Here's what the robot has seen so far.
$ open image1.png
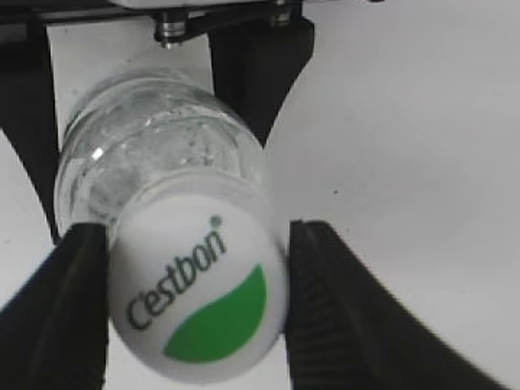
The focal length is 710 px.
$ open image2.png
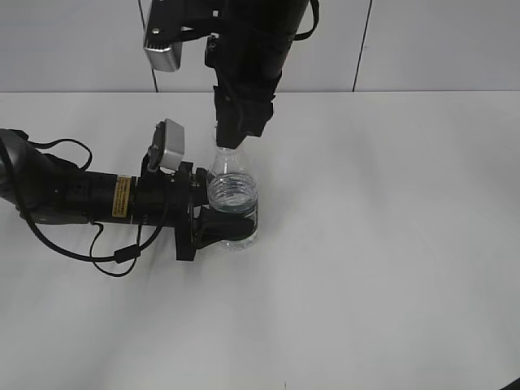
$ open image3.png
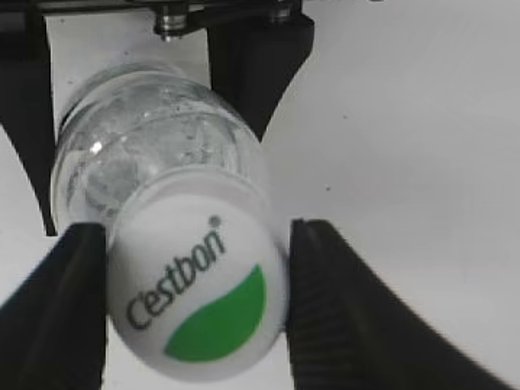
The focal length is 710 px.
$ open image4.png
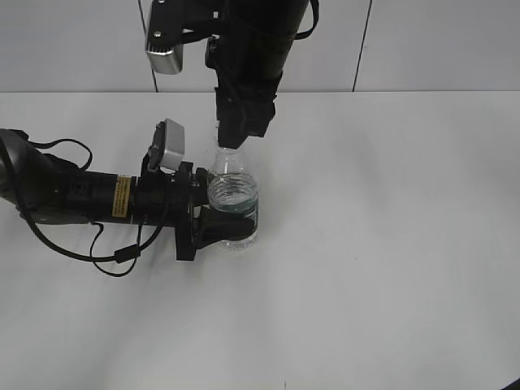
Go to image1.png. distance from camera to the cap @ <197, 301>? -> 11.8 cm
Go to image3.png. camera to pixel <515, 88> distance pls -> 32.5 cm
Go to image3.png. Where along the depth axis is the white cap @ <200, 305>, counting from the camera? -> 11.7 cm
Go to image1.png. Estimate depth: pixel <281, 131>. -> 30.7 cm
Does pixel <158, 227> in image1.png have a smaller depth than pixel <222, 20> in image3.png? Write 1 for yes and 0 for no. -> 1
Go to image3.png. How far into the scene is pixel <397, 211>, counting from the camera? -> 32.7 cm
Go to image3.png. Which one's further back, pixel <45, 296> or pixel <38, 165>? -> pixel <38, 165>
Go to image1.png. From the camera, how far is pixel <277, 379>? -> 33.2 cm
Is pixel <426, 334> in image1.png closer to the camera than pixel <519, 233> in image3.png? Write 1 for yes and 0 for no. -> 1
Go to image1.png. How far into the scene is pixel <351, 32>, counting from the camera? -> 30.4 cm
